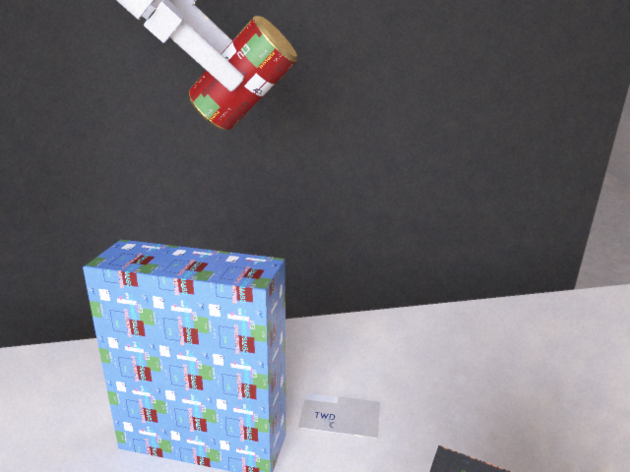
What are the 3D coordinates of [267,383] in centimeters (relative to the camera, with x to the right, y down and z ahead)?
(-4.1, 12.8, 43.5)

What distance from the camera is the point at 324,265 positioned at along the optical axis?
98.8 cm

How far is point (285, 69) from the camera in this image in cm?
56.8

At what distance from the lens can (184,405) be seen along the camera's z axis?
0.47 meters

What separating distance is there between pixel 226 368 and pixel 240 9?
57.0 centimetres

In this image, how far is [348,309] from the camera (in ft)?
3.42

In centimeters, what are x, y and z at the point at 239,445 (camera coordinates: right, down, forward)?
(-7.1, 19.7, 47.4)

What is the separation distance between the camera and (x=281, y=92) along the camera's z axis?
83.5 centimetres

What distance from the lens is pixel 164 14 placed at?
1.620ft

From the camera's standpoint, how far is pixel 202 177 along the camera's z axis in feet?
2.84

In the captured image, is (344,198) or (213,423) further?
(344,198)

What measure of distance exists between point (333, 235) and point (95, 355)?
473 millimetres

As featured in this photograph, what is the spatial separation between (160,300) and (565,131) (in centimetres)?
86.5

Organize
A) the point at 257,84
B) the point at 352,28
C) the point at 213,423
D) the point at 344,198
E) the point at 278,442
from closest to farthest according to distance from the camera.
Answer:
1. the point at 213,423
2. the point at 278,442
3. the point at 257,84
4. the point at 352,28
5. the point at 344,198

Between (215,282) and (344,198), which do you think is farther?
(344,198)

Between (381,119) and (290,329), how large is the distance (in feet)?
1.35

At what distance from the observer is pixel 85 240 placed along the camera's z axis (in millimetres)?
869
